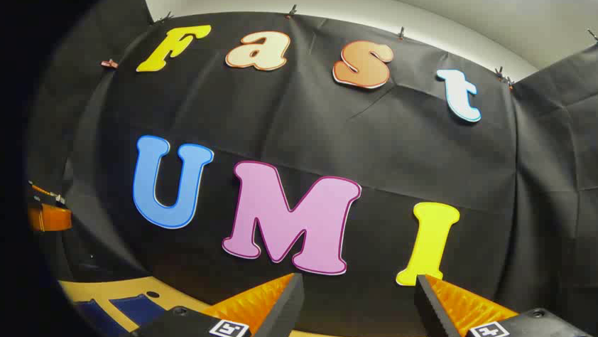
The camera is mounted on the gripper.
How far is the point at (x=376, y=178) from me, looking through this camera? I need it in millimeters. 558
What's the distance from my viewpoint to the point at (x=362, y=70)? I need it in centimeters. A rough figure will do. 68
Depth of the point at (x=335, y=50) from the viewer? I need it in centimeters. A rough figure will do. 73
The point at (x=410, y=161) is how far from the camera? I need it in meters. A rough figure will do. 0.57
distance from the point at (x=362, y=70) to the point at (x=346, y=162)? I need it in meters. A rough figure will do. 0.38
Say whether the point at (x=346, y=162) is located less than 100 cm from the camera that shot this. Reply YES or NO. YES
